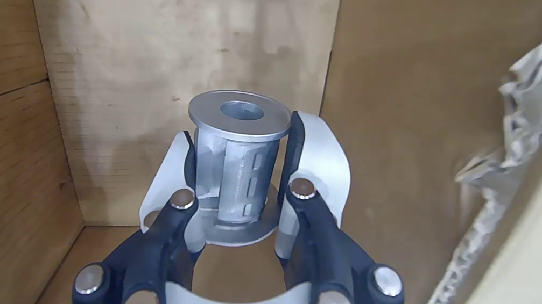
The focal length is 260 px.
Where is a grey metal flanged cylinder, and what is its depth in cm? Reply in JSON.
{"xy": [239, 132], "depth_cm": 9.7}
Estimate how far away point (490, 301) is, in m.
0.096
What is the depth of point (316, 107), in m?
0.223
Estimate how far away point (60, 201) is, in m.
0.208
